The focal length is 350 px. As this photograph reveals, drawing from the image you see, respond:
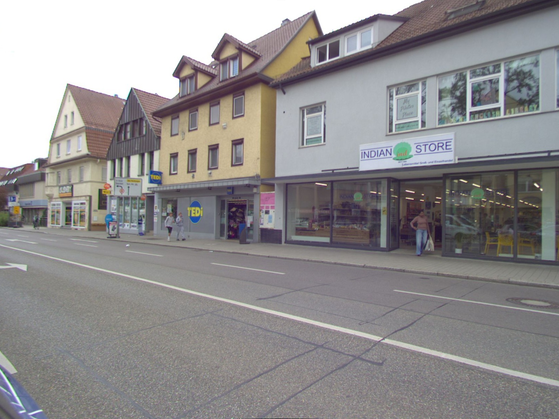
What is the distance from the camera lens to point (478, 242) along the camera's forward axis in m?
14.8

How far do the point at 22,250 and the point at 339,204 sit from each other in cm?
1553

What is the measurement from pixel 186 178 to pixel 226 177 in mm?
4130

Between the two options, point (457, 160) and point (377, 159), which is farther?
point (377, 159)

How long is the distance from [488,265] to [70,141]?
40672mm

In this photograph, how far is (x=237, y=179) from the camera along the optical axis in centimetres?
1847

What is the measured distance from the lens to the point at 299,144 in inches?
669

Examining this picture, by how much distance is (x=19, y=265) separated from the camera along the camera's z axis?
32.9 ft

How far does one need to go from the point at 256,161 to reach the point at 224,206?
4117mm

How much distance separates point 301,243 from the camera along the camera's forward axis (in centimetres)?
1679

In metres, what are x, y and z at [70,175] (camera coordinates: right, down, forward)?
(-22.66, -3.59, 38.01)

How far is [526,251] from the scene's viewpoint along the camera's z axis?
1089 cm

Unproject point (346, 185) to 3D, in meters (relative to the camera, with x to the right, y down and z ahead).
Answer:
(3.18, -1.12, 16.50)

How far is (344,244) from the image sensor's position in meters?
16.4

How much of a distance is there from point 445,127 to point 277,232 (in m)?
8.96

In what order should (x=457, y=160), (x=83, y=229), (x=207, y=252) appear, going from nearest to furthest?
1. (x=457, y=160)
2. (x=207, y=252)
3. (x=83, y=229)

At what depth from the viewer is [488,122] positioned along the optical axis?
1157cm

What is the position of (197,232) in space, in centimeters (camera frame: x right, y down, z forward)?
(-524, 139, 2224)

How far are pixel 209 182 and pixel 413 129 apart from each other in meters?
11.5

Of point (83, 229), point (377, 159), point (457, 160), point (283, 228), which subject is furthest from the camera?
point (83, 229)

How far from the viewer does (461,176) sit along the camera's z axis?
1319 cm

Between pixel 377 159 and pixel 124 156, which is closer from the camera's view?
pixel 377 159
